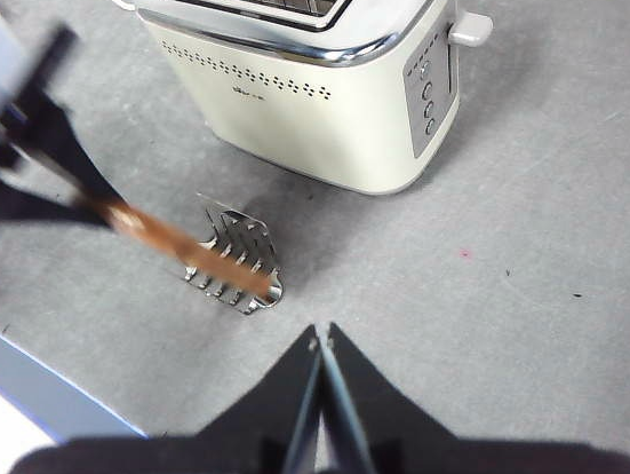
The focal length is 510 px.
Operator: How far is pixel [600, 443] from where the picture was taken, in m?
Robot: Along the camera's viewing axis, pixel [600, 443] is 0.346 metres out.
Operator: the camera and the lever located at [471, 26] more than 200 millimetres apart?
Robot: Yes
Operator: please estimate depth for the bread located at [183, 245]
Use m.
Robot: From the viewpoint of this photo, the bread located at [183, 245] is 0.352 metres away.
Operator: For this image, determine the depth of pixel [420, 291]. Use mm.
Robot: Seen from the camera, pixel [420, 291] lies at a depth of 428 millimetres.
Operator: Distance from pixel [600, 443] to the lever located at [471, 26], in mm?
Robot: In the real scene, the lever located at [471, 26] and pixel [600, 443] are separated by 303 millimetres, point to point.
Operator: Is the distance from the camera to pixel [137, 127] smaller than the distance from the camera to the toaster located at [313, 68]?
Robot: No
